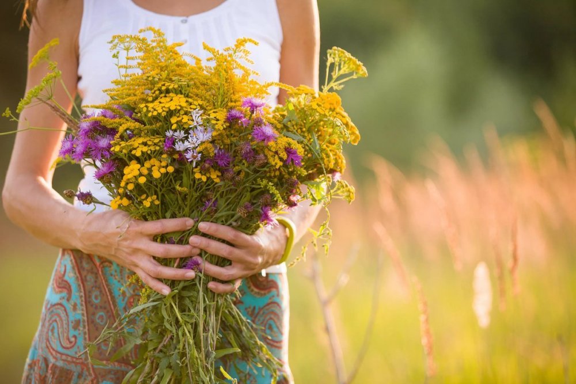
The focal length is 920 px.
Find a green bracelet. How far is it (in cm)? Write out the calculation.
Pixel: (290, 236)
Endpoints: (285, 261), (287, 217)
Size in the image = √((287 - 285)² + (261 - 217)²) = 44 px
Real size ≈ 6.3 cm
Distance = focal length × real size / size in the image = 920 × 6.3 / 44 = 131.7 cm
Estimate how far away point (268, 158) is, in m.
1.17
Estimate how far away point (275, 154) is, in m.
1.17
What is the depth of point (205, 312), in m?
1.23
